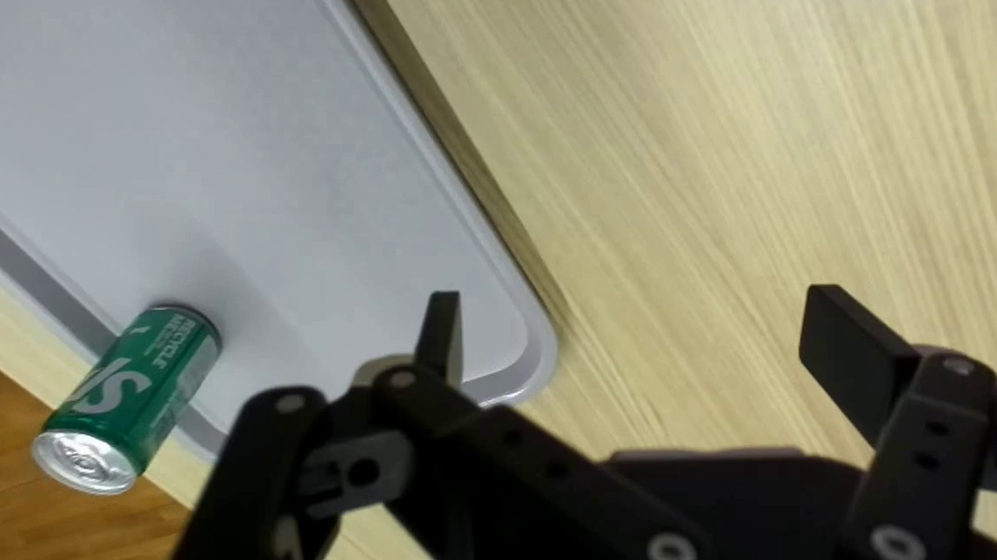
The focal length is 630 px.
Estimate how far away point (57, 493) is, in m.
1.885
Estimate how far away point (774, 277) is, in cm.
36.5
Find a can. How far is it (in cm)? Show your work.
Pixel: (130, 397)
Edge pixels: (94, 367), (171, 432)
Apparent size = sqrt((171 - 94)**2 + (432 - 367)**2) = 101 px
Real size ~ 5.6 cm
Distance = focal length * real size / apparent size = 630 * 5.6 / 101 = 34.9 cm
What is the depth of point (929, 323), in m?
0.372
